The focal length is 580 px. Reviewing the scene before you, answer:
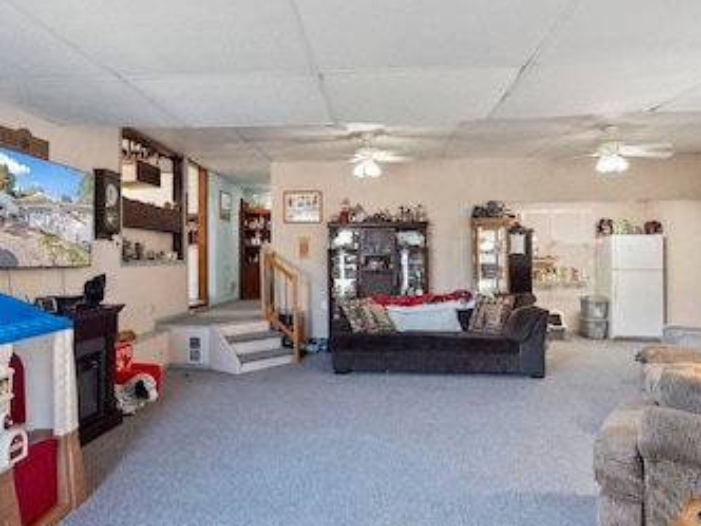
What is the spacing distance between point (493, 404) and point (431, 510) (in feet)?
7.07

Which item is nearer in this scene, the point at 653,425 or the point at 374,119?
the point at 653,425

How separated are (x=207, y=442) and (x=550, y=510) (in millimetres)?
2111

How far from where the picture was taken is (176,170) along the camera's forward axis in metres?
7.02

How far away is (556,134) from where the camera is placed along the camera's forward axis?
6044 mm

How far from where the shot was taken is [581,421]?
4387 mm

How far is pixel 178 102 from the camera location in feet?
12.2

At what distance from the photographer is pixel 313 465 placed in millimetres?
3397

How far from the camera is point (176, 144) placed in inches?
258

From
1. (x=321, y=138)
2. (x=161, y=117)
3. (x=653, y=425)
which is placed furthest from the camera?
(x=321, y=138)

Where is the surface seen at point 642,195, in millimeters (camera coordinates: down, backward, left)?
(-895, -7764, -3800)

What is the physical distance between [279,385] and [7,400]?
3265 millimetres

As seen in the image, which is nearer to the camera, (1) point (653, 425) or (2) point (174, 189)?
(1) point (653, 425)

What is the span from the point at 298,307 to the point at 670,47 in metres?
5.39

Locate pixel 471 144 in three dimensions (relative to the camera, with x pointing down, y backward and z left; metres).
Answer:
(-1.35, -6.61, -1.36)

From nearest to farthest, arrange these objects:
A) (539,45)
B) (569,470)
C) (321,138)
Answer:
1. (539,45)
2. (569,470)
3. (321,138)

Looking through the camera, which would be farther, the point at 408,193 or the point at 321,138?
the point at 408,193

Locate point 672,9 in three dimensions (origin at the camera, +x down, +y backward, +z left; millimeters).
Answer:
(-1068, -2477, -1346)

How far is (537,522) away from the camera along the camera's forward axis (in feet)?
8.92

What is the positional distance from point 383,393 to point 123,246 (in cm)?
280

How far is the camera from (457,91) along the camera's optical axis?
12.0 ft

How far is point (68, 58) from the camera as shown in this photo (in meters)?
2.86

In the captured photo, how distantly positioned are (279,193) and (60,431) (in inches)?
206
